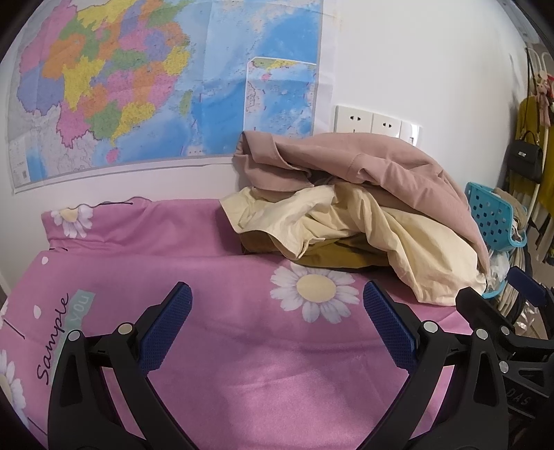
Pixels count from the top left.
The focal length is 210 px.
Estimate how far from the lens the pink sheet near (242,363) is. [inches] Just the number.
8.4
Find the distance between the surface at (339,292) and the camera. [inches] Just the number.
12.8
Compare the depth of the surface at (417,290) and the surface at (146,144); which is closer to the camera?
surface at (417,290)
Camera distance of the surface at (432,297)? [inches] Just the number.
10.3
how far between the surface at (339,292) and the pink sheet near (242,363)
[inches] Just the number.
7.5
